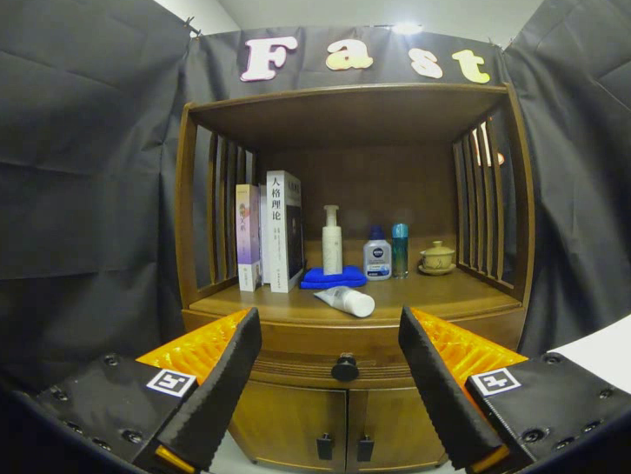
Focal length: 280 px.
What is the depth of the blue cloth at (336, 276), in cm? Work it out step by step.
Physical size ≈ 12.6 cm
Opposite edges: (303, 279), (364, 275)
Size in pixels = √((364 - 303)² + (279 - 275)²) = 61 px
Depth = focal length · physical size / size in pixels = 280 · 12.6 / 61 = 57.8 cm
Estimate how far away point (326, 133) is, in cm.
61.8
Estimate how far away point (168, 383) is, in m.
0.059
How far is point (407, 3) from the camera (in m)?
1.922
